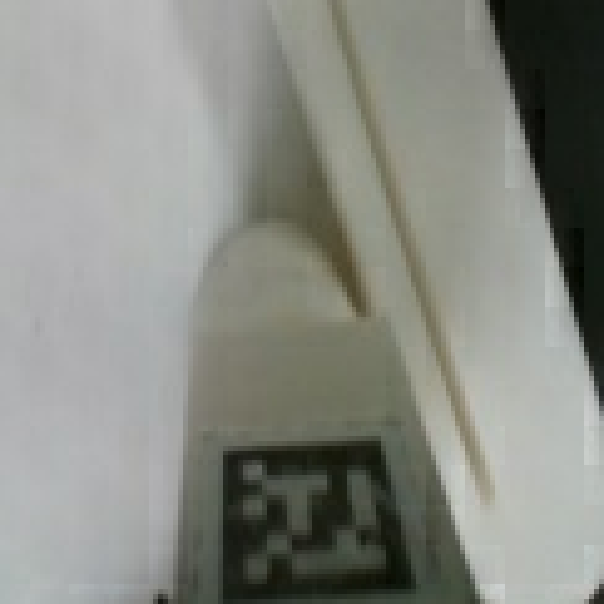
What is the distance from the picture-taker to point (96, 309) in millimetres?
146

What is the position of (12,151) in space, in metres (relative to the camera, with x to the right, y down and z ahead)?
(-0.052, -0.015, 0.140)

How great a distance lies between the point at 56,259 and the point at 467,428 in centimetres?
7.6

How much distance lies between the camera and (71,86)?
0.140 m

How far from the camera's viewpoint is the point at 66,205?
143 millimetres

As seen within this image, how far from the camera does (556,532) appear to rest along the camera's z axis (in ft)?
0.455

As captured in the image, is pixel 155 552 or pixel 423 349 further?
pixel 155 552

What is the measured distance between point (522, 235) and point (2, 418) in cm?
9.6

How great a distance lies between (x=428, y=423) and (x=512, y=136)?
0.030m

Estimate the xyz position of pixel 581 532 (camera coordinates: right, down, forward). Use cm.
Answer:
(4.9, 2.3, 13.9)

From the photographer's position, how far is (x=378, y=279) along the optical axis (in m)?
0.127

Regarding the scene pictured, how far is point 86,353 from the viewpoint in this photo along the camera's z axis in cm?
14.7

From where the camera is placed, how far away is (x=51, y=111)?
5.50 inches

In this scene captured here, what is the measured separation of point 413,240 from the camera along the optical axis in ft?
0.417

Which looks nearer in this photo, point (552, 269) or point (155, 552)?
point (552, 269)

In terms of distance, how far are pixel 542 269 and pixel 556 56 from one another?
1.44 inches
